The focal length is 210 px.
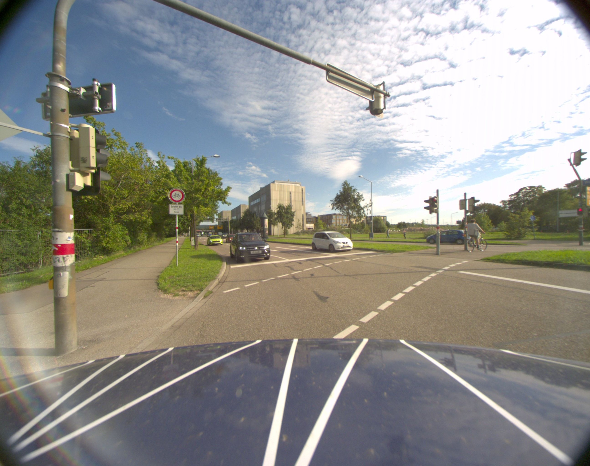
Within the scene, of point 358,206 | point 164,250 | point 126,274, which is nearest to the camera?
point 126,274

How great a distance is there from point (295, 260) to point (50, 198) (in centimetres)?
1192

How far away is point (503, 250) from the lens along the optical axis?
1399 cm

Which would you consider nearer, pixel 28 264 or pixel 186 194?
pixel 28 264

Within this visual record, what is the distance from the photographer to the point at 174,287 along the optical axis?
21.0 feet

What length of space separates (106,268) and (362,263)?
1255 centimetres

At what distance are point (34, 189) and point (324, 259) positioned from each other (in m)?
13.9

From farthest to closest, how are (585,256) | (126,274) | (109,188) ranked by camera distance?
1. (109,188)
2. (126,274)
3. (585,256)

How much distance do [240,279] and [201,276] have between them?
1458 mm

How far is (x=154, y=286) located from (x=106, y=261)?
805 centimetres

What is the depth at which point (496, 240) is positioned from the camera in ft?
79.7

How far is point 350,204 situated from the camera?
3541cm

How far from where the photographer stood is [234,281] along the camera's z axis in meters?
7.50

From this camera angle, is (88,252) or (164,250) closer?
(88,252)

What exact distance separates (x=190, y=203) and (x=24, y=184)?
8003mm

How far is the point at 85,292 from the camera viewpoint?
241 inches

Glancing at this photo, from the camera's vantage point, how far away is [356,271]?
8.26 m

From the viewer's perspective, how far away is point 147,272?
8945 millimetres

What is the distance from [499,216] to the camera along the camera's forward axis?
79664mm

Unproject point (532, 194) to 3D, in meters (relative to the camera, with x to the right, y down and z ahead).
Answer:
(78.54, -13.64, 68.91)

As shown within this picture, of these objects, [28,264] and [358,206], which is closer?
[28,264]

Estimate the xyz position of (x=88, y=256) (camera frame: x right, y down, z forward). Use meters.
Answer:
(-12.19, 1.26, 12.16)

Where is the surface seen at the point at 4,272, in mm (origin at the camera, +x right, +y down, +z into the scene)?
(-11547, 1480, 8216)
